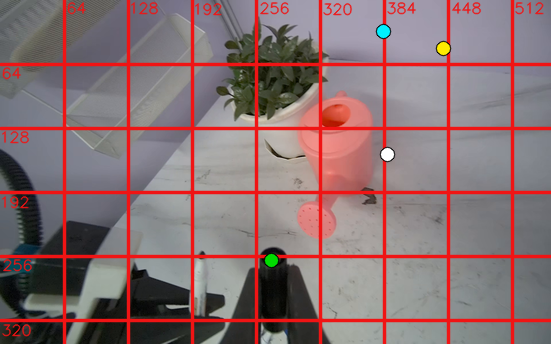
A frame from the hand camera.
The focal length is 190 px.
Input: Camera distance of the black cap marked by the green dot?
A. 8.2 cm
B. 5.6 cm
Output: A
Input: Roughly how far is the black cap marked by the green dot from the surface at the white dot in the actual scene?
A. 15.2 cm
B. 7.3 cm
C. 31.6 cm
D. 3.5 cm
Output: C
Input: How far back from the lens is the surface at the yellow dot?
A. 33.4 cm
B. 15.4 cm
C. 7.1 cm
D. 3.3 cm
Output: A
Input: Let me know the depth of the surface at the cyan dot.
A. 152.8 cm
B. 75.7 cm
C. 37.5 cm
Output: C
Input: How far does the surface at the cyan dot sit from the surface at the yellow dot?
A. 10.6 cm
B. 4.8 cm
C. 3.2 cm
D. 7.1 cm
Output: A
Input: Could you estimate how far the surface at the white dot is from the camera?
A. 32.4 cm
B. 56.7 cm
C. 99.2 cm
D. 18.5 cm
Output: A
